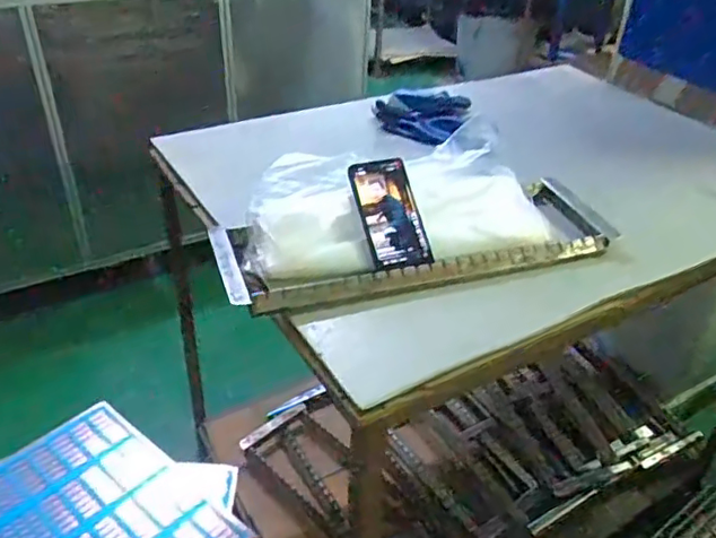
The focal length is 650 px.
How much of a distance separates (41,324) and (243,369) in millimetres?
569

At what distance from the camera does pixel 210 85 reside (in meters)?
1.95

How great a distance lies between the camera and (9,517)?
830 millimetres

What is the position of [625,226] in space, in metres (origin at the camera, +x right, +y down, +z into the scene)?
(0.666, -0.106, 1.619)

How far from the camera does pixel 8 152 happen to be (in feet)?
5.66

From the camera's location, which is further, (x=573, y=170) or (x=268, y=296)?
(x=573, y=170)

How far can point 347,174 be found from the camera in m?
0.88

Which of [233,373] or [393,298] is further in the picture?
[233,373]

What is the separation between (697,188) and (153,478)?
118.0 cm

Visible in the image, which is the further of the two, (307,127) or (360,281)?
(307,127)

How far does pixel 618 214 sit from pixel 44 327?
150.9cm

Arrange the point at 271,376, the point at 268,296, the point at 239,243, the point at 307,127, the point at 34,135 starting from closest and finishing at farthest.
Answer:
the point at 268,296 < the point at 239,243 < the point at 307,127 < the point at 271,376 < the point at 34,135

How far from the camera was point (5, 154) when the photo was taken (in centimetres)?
172.8

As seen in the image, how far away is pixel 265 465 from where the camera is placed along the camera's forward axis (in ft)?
4.70

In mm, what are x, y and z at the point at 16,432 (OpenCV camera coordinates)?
(-899, 429, 1708)

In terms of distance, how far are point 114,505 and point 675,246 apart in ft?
4.03

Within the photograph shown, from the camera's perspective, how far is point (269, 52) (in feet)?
7.77

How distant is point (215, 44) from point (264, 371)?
0.98 m

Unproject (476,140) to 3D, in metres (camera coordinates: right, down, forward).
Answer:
(0.183, -0.199, 1.006)

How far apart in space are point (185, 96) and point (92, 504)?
54.81 inches

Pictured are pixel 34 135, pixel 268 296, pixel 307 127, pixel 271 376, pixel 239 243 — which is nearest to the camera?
pixel 268 296

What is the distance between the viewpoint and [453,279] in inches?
33.28

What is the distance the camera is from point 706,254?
52.92 inches
